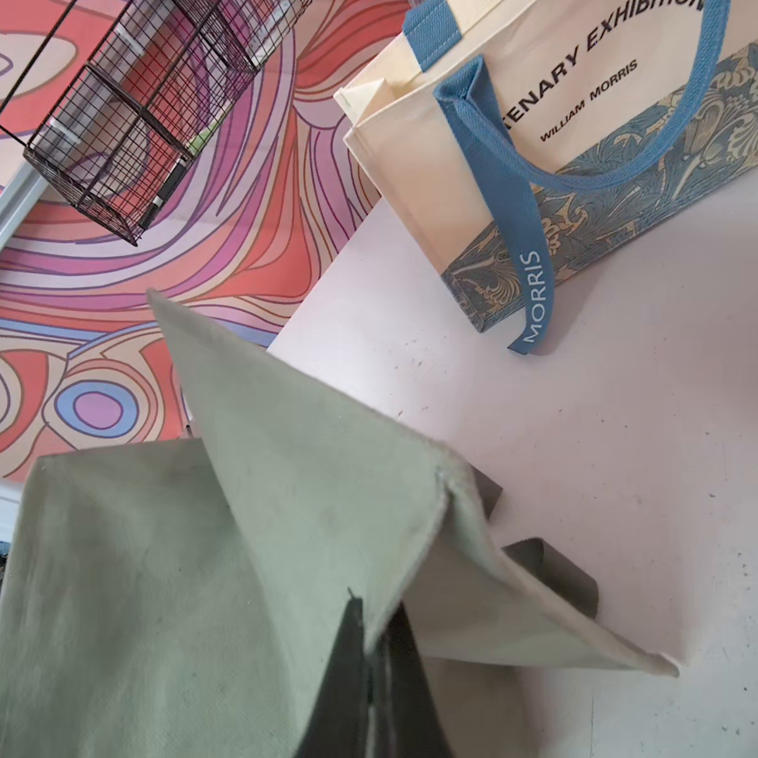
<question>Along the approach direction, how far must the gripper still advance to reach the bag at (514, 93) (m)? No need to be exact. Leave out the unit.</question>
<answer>0.32</answer>
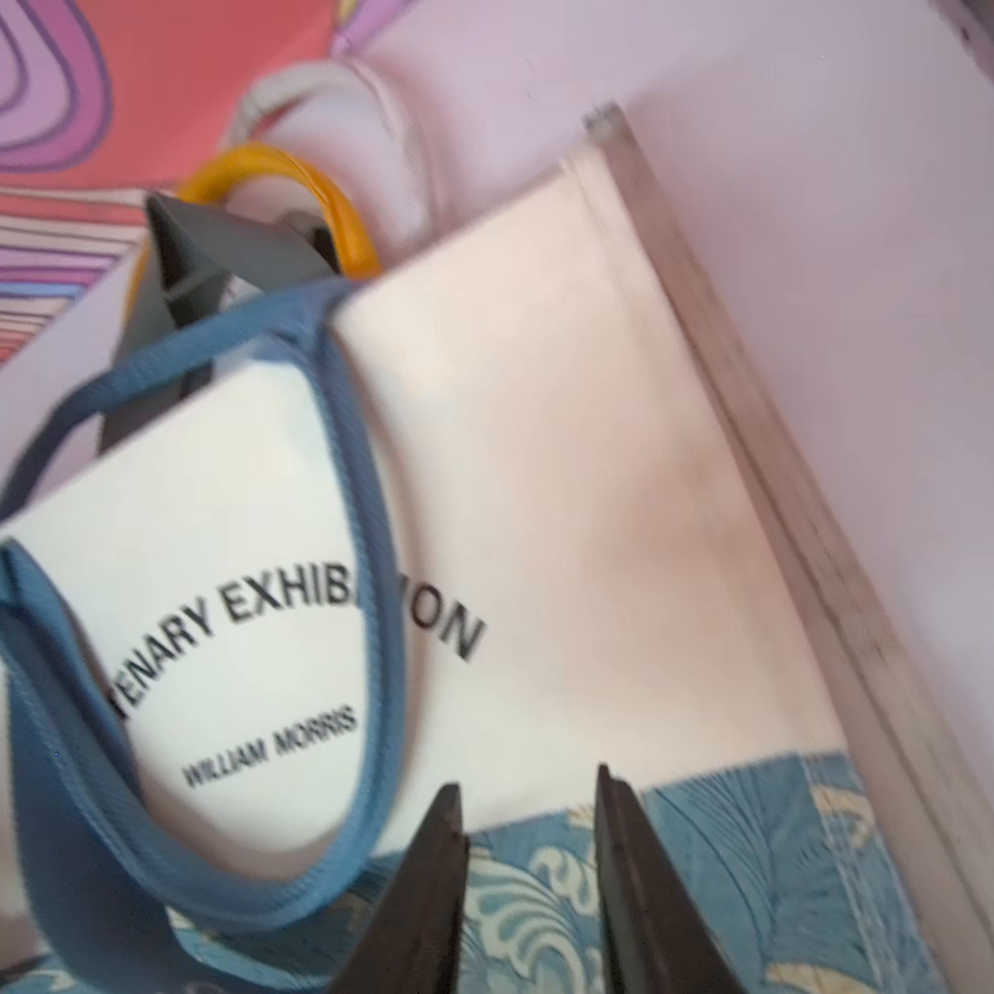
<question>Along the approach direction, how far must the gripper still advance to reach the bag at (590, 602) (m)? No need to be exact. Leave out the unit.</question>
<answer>0.07</answer>
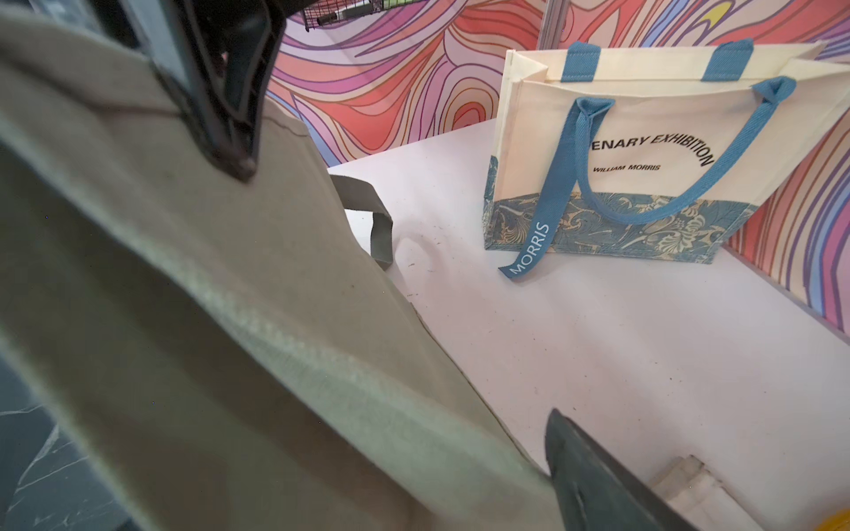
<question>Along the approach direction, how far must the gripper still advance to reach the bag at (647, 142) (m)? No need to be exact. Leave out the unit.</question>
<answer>0.33</answer>
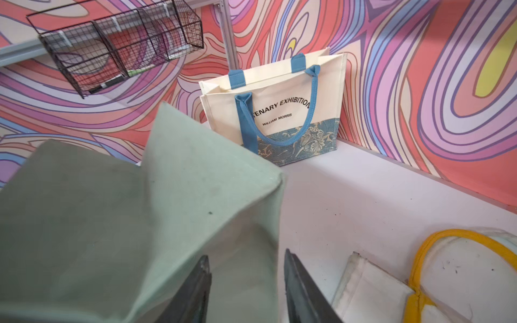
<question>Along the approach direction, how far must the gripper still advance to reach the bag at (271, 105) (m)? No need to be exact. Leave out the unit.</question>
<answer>0.38</answer>
